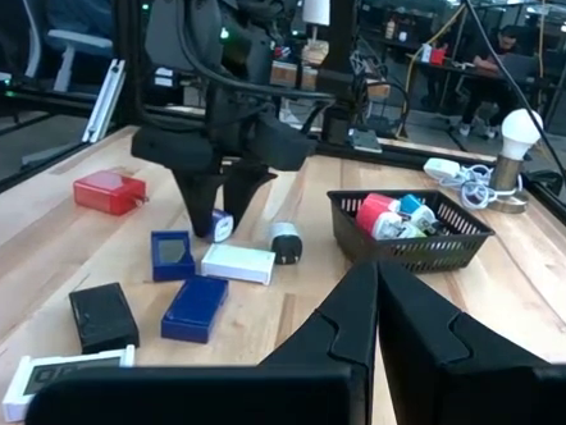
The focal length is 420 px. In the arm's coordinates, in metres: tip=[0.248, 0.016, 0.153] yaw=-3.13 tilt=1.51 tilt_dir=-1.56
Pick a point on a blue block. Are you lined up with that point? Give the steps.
Blue block: pixel (200, 297)
Going straight down, the gripper lands: below the picture
Error right in the picture ≈ -0.108 m
Error up in the picture ≈ 0.180 m
Picture right, in the arm's axes = (cos(yaw), sin(yaw)) = (cos(-3.13), sin(-3.13)) = (-1.000, -0.012)
Picture up, in the arm's axes = (-sin(yaw), cos(yaw)) = (0.012, -1.000)
Move = error right × picture right + error up × picture up = -0.108 × (-1.000, -0.012) + 0.180 × (0.012, -1.000) = (0.110, -0.179) m
Goal = tip + move = (0.248, 0.016) + (0.110, -0.179) = (0.358, -0.163) m
Length of the move = √(0.110² + (-0.179)²) = 0.210 m
Lined up (within 0.02 m)? 0.210 ≥ 0.02, so no
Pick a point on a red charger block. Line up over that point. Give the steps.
Red charger block: pixel (109, 192)
Going straight down, the gripper lands: below the picture
Error right in the picture ≈ -0.248 m
Error up in the picture ≈ 0.315 m
Picture right, in the arm's axes = (cos(yaw), sin(yaw)) = (cos(-3.13), sin(-3.13)) = (-1.000, -0.012)
Picture up, in the arm's axes = (-sin(yaw), cos(yaw)) = (0.012, -1.000)
Move = error right × picture right + error up × picture up = -0.248 × (-1.000, -0.012) + 0.315 × (0.012, -1.000) = (0.252, -0.312) m
Goal = tip + move = (0.248, 0.016) + (0.252, -0.312) = (0.500, -0.296) m
Length of the move = √(0.252² + (-0.312)²) = 0.401 m
Lined up before the move (within 0.02 m)? 0.401 ≥ 0.02, so no
